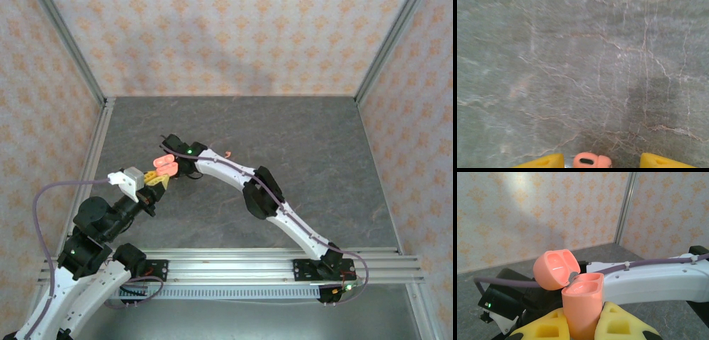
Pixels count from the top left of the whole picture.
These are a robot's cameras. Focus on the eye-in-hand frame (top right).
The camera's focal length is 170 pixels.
In the gripper frame, how far must I translate up or down so I'm aligned with the coral earbud near (591, 163)?
Answer:
0.2 inches down.
What side-to-side motion aligns the claw with the coral earbud near (591, 163)?
Answer:
0.2 inches left.
